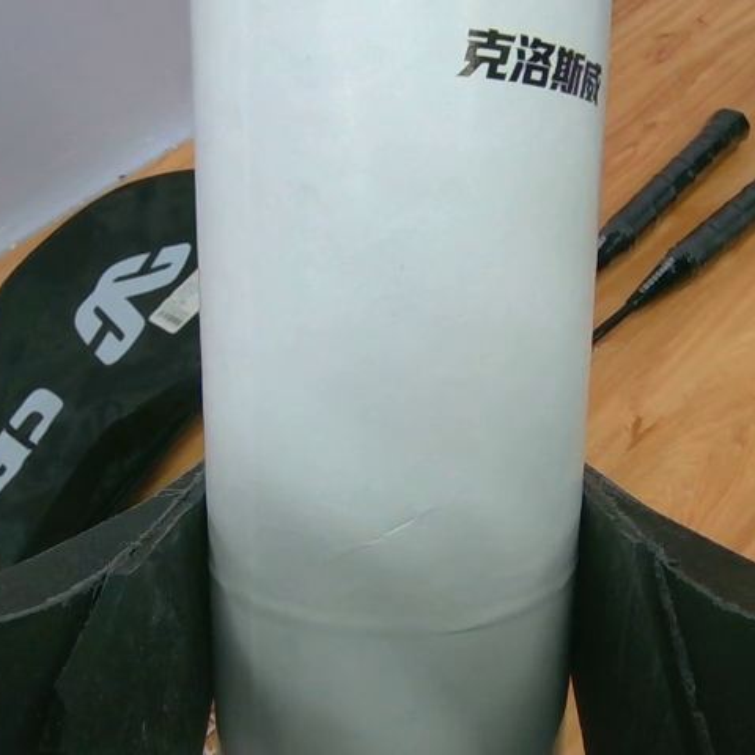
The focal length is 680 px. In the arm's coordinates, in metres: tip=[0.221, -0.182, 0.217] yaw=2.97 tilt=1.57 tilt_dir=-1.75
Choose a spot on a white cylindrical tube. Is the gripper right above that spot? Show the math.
White cylindrical tube: at (403, 117)
Spot straight below the gripper: (397, 463)
Error right in the image ≈ 0.017 m
Error up in the image ≈ -0.006 m, after correcting for the viewing angle (in raw pixels, the point is above the landing spot)
Image right, in the arm's axes = (cos(yaw), sin(yaw)) = (cos(2.97), sin(2.97)) = (-0.985, 0.171)
Image up, in the arm's axes = (-sin(yaw), cos(yaw)) = (-0.171, -0.985)
Move = error right * image right + error up * image up = 0.017 * (-0.985, 0.171) + (-0.006) * (-0.171, -0.985) = (-0.016, 0.009) m
New position = tip + move = (0.221, -0.182) + (-0.016, 0.009) = (0.205, -0.173) m
Length of the move = sqrt((-0.016)^2 + 0.009^2) = 0.018 m
Lined up (within 0.02 m)? 0.018 < 0.02, so yes
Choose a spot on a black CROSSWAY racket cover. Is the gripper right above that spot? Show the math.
Black CROSSWAY racket cover: at (65, 401)
Spot straight below the gripper: (397, 463)
Error right in the image ≈ -0.262 m
Error up in the image ≈ 0.192 m
Image right, in the arm's axes = (cos(yaw), sin(yaw)) = (cos(2.97), sin(2.97)) = (-0.985, 0.171)
Image up, in the arm's axes = (-sin(yaw), cos(yaw)) = (-0.171, -0.985)
Move = error right * image right + error up * image up = -0.262 * (-0.985, 0.171) + 0.192 * (-0.171, -0.985) = (0.225, -0.234) m
New position = tip + move = (0.221, -0.182) + (0.225, -0.234) = (0.446, -0.416) m
Length of the move = sqrt(0.225^2 + (-0.234)^2) = 0.325 m
Lined up (within 0.02 m)? 0.325 >= 0.02, so no
